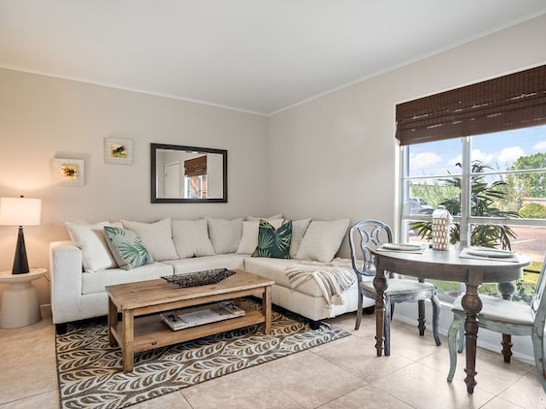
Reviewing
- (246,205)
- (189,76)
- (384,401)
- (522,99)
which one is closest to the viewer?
(384,401)

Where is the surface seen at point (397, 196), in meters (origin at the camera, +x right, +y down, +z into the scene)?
(1.21, -0.08, 3.32)

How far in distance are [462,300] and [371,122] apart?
2.10m

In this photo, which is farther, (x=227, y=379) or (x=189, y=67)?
(x=189, y=67)

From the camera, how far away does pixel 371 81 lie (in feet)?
11.7

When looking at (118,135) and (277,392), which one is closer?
(277,392)

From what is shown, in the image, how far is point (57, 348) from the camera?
8.30 ft

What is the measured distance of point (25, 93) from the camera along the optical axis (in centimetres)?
340

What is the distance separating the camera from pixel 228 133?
15.7 feet

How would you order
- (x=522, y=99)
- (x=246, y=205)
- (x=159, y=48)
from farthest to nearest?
(x=246, y=205) > (x=159, y=48) > (x=522, y=99)

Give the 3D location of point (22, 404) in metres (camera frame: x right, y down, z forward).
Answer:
(-1.36, 1.09, 1.83)

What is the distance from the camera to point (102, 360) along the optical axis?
235 centimetres

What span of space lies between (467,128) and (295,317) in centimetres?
223

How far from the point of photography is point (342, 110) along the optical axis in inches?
153

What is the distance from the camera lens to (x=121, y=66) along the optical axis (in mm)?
3307

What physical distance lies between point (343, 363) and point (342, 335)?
489 millimetres

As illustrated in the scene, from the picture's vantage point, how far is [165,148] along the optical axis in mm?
4236

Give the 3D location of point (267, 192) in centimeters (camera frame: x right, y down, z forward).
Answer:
(-9, -18, 512)

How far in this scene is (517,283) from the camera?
8.57 feet

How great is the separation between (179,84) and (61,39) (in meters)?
1.30

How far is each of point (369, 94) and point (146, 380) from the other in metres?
3.24

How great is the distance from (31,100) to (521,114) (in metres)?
4.39

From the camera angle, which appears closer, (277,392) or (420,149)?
(277,392)
